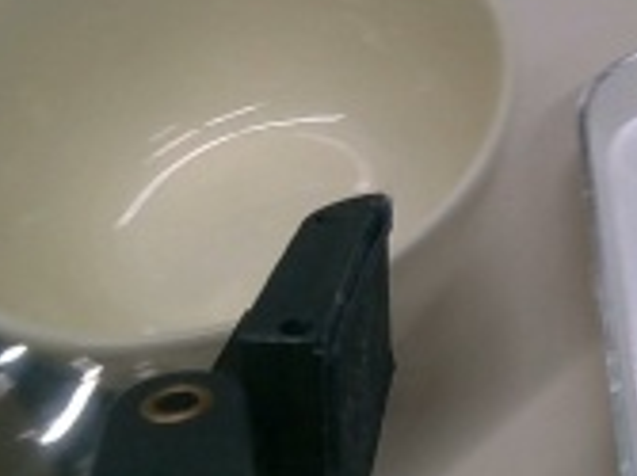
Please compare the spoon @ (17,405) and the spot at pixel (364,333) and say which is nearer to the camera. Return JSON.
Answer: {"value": "spot at pixel (364,333)"}
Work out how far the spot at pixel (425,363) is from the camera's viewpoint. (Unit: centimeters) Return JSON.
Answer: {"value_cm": 19.4}
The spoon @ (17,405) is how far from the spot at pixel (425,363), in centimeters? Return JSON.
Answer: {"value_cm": 8.8}
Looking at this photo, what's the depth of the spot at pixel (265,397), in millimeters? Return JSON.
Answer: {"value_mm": 75}
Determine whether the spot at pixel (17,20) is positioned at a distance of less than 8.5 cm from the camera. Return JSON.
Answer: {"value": false}
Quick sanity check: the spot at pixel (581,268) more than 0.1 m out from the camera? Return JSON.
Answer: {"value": true}
